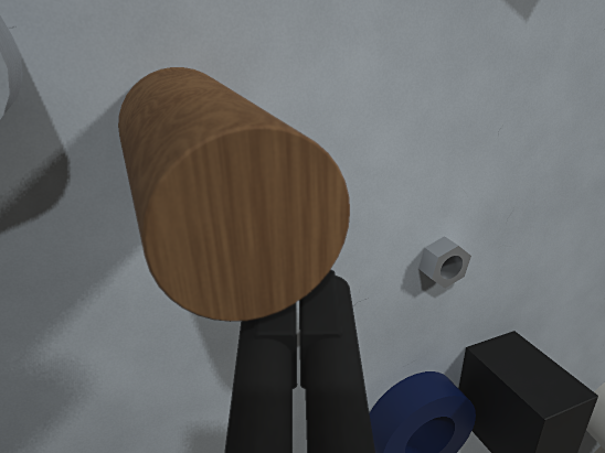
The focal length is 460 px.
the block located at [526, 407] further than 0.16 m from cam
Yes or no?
yes
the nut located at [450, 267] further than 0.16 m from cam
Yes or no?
yes
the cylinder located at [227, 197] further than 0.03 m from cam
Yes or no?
yes
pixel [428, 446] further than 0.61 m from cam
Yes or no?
no
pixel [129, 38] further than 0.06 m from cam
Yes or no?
yes
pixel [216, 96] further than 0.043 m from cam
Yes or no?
yes
